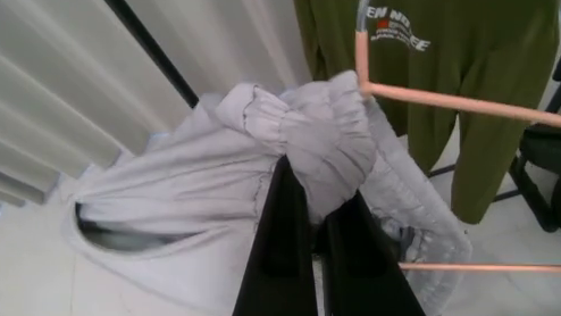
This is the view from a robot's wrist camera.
1. I want to know how far the spot at pixel (16, 39) is from the spot at pixel (49, 6). Answer in cm. Leave out the unit.
16.3
2. Compute the depth of the spot at pixel (49, 6) in camera coordinates. Answer in cm. Leave out the unit.
105.1
3. how far away is the spot at pixel (40, 152) from the camera in this shot
Answer in cm. Leave out the unit.
149.9
4. Say how far the spot at pixel (40, 152) is from the spot at pixel (486, 291). Answer in cm. Leave out the unit.
170.1
